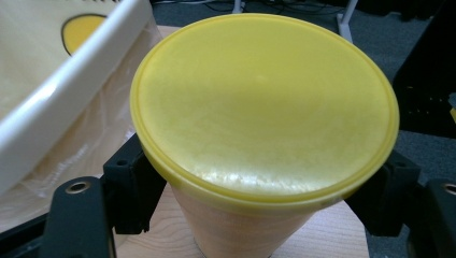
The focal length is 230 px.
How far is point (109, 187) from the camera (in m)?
0.07
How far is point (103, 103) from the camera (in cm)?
12.1
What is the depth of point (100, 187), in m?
0.07
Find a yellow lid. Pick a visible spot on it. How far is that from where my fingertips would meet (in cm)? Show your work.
Where the fingertips would meet: pixel (246, 142), depth ~ 11.2 cm
Yellow lid: pixel (265, 104), depth ~ 7.1 cm
Ahead = object depth - fingertip depth = 7.1 - 11.2 = -4.1 cm
Right of the fingertips ~ 0.2 cm
Down from the fingertips ~ -1.4 cm
Distance = sqrt(ahead**2 + right**2 + down**2) = sqrt((-4.1)**2 + 0.2**2 + (-1.4)**2) = 4.3 cm
